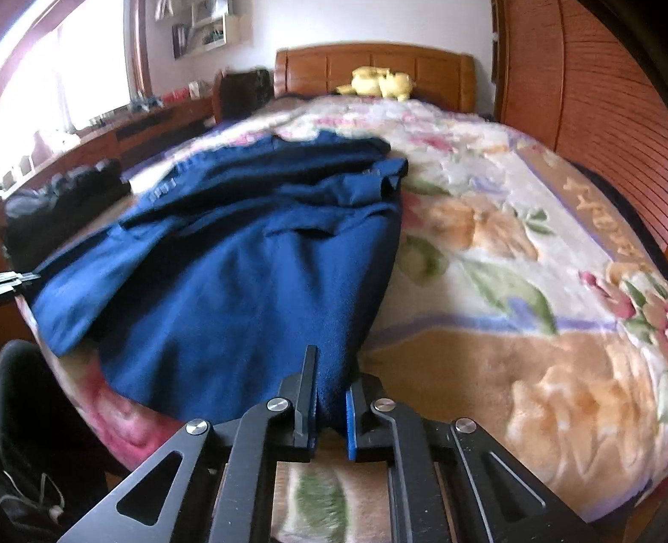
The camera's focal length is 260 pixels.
Q: How much farther away does point (x=245, y=219) sit than point (x=441, y=305) (cm)?
A: 9.5
Q: How much farther away does point (x=300, y=92) sit than the plush toy near (x=381, y=83) (cm)?
A: 27.9
Q: How much farther away does point (x=498, y=184) sit than point (x=376, y=477) (cm)?
A: 33.1
Q: What's the z-distance of point (x=266, y=343) from the camera (cm)?
A: 15.0
